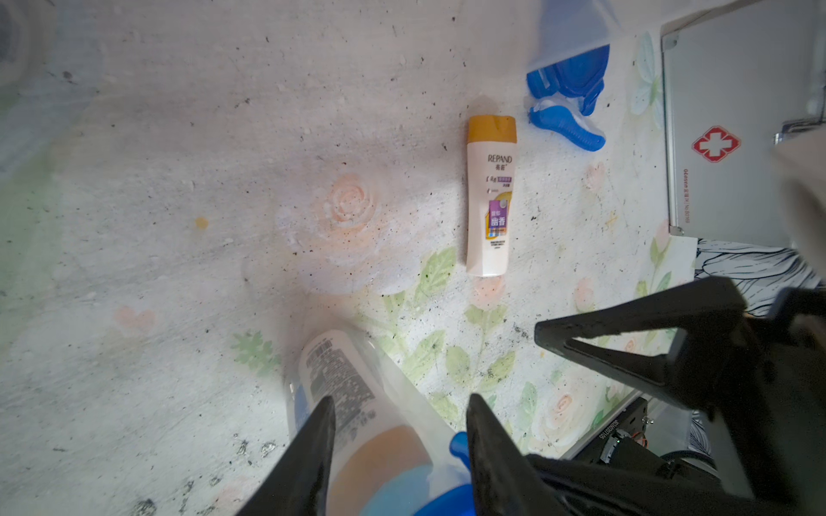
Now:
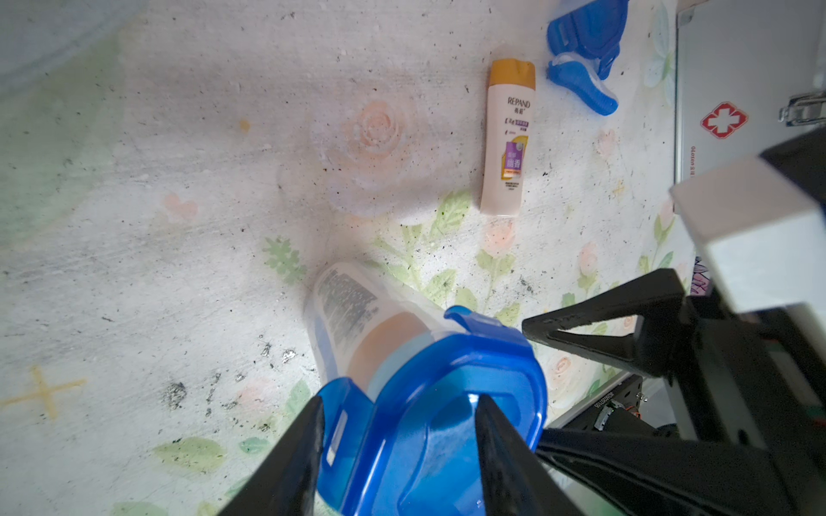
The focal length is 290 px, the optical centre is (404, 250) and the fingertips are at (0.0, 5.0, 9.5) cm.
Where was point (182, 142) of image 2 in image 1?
[132, 252]
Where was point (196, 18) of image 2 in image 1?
[138, 121]
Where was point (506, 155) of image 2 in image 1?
[490, 213]
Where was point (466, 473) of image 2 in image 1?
out of view
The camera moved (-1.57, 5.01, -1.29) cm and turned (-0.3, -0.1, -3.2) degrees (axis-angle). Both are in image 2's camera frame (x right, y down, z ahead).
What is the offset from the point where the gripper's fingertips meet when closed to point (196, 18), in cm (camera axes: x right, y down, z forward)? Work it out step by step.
Match in image 1: (138, 121)
Lens distortion: small, but non-square pixels can throw off triangulation
Estimated depth ≈ 15.8 cm
Right of the camera ≈ -11.3 cm
Down from the camera ≈ -11.9 cm
Offset = (right, down, depth) − fingertips = (-11.3, -11.9, 15.8) − (0.0, 5.0, 9.5) = (-11.3, -16.9, 6.3) cm
Is that point where the fingertips would close? no
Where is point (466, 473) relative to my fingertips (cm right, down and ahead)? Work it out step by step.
Match in image 1: out of view, so can't triangulate
Estimated depth ≈ 10.8 cm
Right of the camera ≈ 2.4 cm
Down from the camera ≈ 7.8 cm
Offset = (right, down, depth) − fingertips = (2.4, 7.8, 10.8) − (0.0, 5.0, 9.5) = (2.4, 2.8, 1.3) cm
Is that point where the fingertips would close? no
